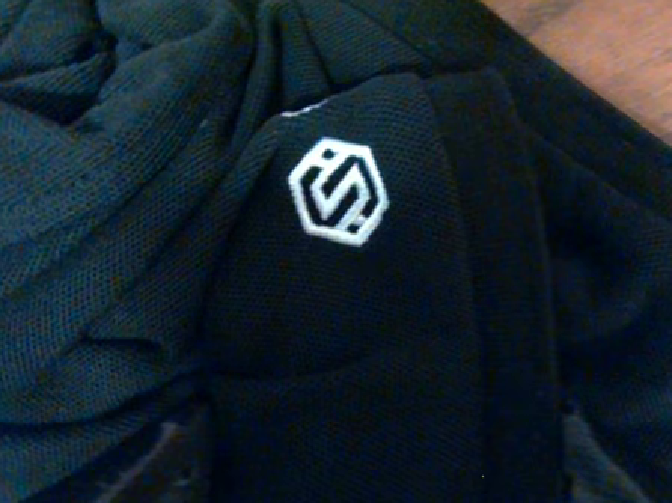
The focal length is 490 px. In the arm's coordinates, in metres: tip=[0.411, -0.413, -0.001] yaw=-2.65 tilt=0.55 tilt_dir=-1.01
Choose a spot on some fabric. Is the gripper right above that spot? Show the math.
Fabric: pixel (285, 207)
Spot straight below the gripper: (378, 436)
Gap right in the image: about -0.016 m
Gap up in the image: about 0.042 m
Image right, in the arm's axes = (cos(yaw), sin(yaw)) = (cos(-2.65), sin(-2.65)) = (-0.882, -0.472)
Image up, in the arm's axes = (-sin(yaw), cos(yaw)) = (0.472, -0.882)
Move = gap right * image right + gap up * image up = -0.016 * (-0.882, -0.472) + 0.042 * (0.472, -0.882) = (0.034, -0.029) m
Goal = tip + move = (0.411, -0.413) + (0.034, -0.029) = (0.445, -0.442) m
Length of the move = sqrt(0.034^2 + (-0.029)^2) = 0.045 m
Lined up (within 0.02 m)? 0.045 >= 0.02, so no
